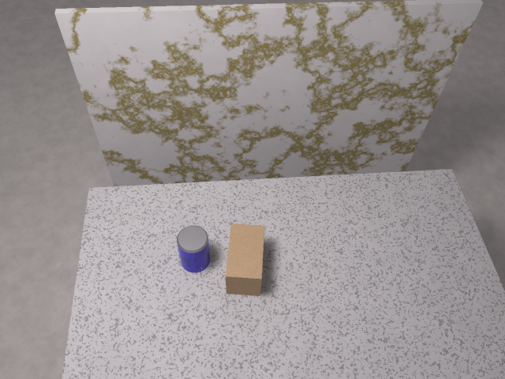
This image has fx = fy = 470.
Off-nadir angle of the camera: 36°
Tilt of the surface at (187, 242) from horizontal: 0°
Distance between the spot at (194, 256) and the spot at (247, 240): 13.0 centimeters
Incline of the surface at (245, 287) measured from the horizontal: 90°
